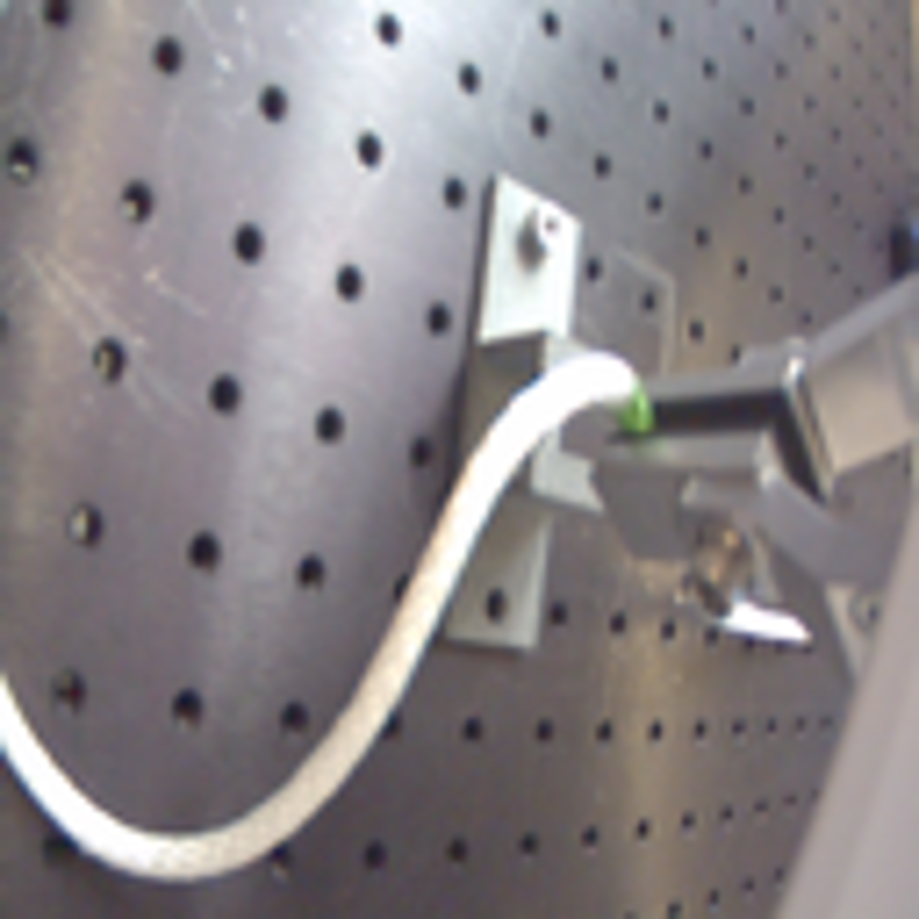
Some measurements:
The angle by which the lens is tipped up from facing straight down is 36°.
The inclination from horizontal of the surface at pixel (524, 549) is 4°.
